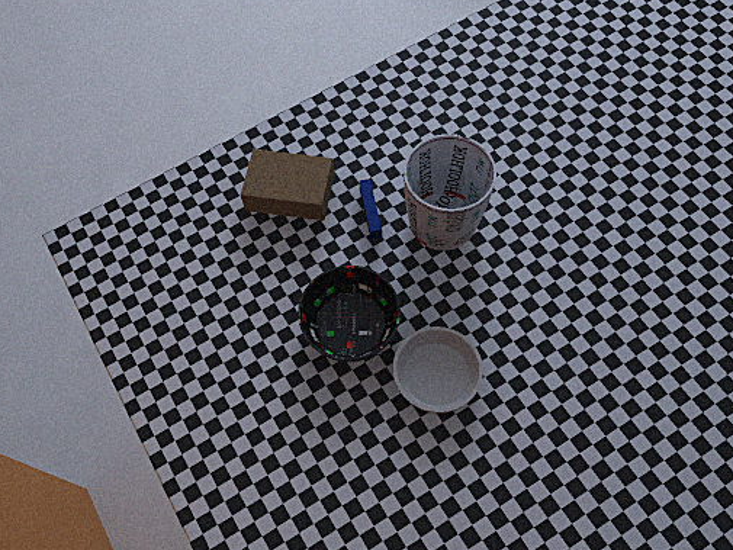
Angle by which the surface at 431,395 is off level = 1°
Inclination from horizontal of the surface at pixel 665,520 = 0°
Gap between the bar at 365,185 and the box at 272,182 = 3.0 centimeters
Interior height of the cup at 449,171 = 8.8 centimeters
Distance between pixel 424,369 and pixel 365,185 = 20.6 centimeters
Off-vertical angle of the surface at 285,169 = 90°
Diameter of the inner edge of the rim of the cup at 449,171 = 8.0 centimeters
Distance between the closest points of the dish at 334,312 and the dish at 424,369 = 0.9 centimeters
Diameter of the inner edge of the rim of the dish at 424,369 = 7.5 centimeters
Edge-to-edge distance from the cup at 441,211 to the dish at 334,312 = 6.2 centimeters
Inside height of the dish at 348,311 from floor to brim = 3.1 centimeters
